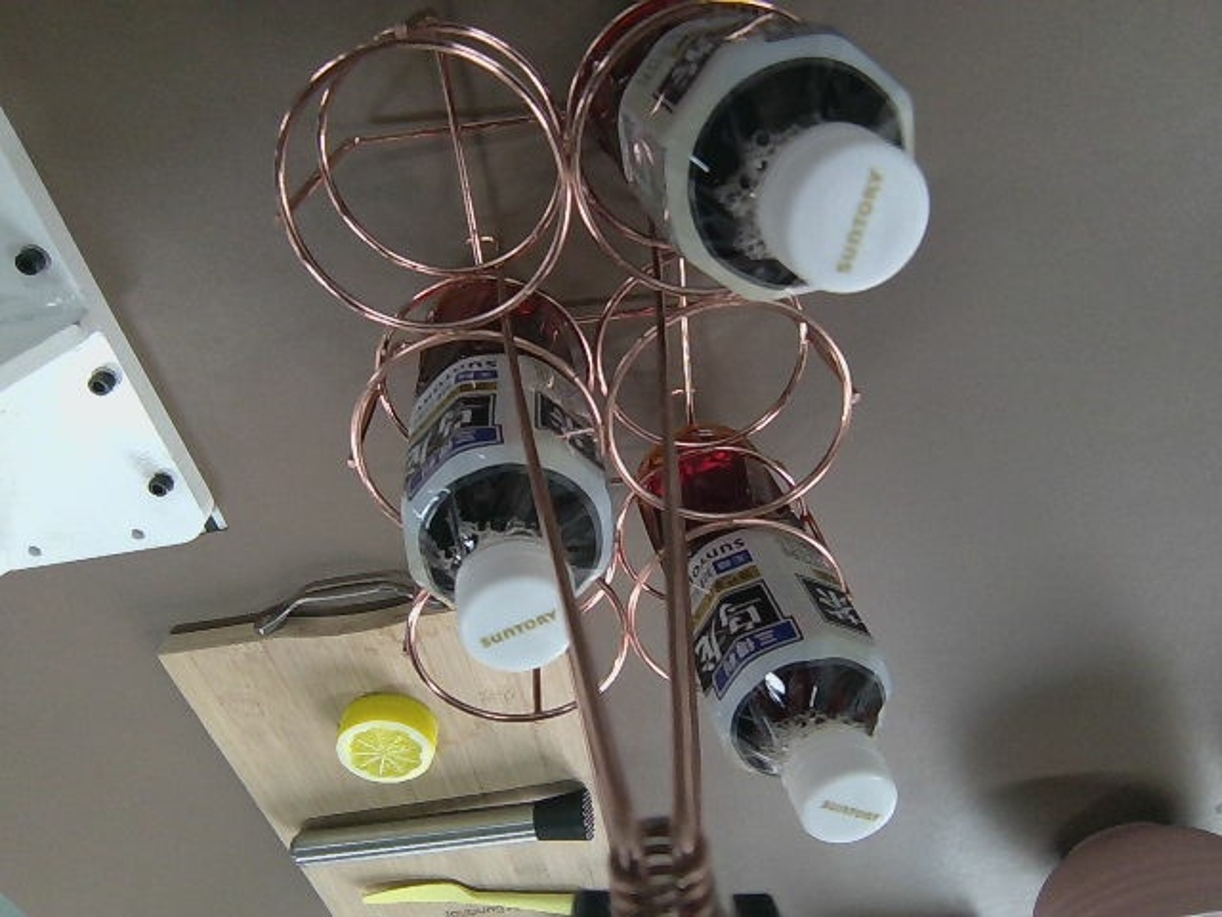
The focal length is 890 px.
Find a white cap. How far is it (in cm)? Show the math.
Position in the image: (842, 211)
Edges: (770, 166), (913, 251)
Size in pixels = sqrt((913 - 770)^2 + (251 - 166)^2) = 166 px
Physical size: about 3.9 cm
Depth = focal length * physical size / size in pixels = 890 * 3.9 / 166 = 20.9 cm
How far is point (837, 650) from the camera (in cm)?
29.6
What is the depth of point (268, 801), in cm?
59.1
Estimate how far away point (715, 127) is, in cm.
22.4
